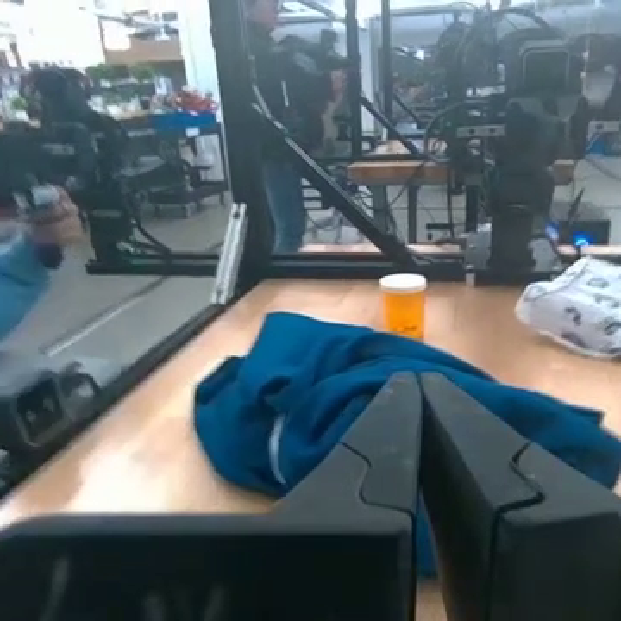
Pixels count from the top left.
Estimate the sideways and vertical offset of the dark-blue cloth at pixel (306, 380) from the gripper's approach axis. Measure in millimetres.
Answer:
48 millimetres left, 107 millimetres down
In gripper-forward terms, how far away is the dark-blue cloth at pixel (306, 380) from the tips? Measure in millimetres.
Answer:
around 213 millimetres
